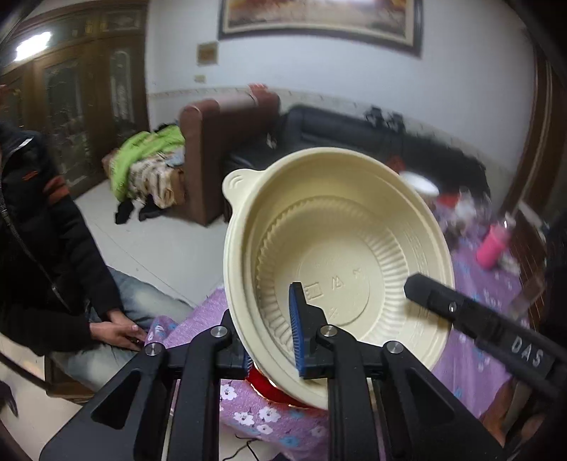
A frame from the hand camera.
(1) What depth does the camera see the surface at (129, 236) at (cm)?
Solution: 147.5 cm
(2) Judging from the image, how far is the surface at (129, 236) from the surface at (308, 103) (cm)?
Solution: 186.4 cm
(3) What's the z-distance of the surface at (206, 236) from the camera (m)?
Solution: 1.544 m
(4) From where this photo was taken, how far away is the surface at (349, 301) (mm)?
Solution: 122 mm
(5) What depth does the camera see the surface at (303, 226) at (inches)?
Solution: 5.0 in
